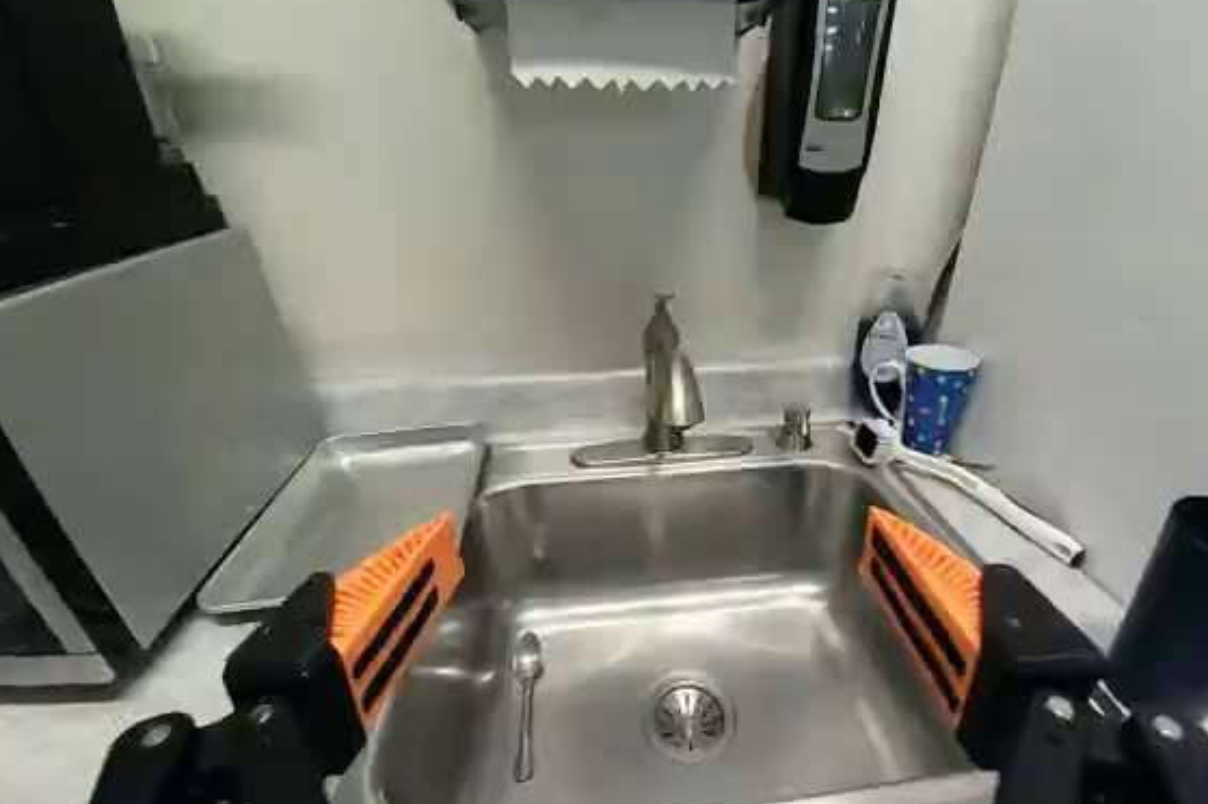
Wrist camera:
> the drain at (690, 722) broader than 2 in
Yes.
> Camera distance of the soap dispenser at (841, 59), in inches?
I'd say 21.8 in.
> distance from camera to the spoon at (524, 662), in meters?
Looks like 0.660 m.
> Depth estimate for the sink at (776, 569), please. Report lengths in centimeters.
Estimated at 77.0 cm.
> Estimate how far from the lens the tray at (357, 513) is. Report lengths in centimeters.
Its depth is about 65.1 cm.
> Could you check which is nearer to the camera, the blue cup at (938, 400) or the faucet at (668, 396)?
The faucet is the nearer one.
